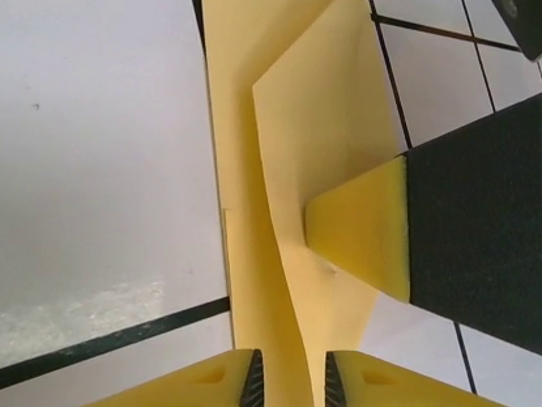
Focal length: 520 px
From fingertips to the paper @ <282, 25>, what's the distance (millimetres)? Format: JSON -> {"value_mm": 132}
